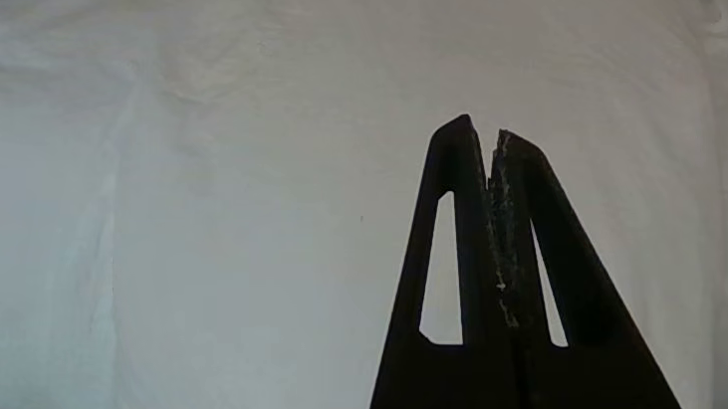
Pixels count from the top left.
Operator: In this picture, how far from the camera is the surface at (196, 288)? Answer in centimetres.
Robot: 36.5
Operator: I want to know how far the duvet at pixel (301, 67) is from the camera. Answer in centimetres.
Robot: 40.5
Operator: I need the actual distance from the duvet at pixel (301, 67) to the surface at (564, 115), not the on-screen one. Answer in centimetres.
Robot: 16.5
Operator: I'd like the distance from the camera to the surface at (196, 108). Answer in centimetres.
Robot: 40.1
Operator: Could you tell me how far apart the surface at (179, 281) and the surface at (118, 338) really are? Answer in centimetres.
Robot: 5.0
Operator: Let me know the depth of the surface at (1, 245). Answer in centimetres.
Robot: 40.0
Operator: Not the pixel distance, the real one: how far is the surface at (196, 108) from the surface at (518, 27)? Answer in centimetres.
Robot: 21.2
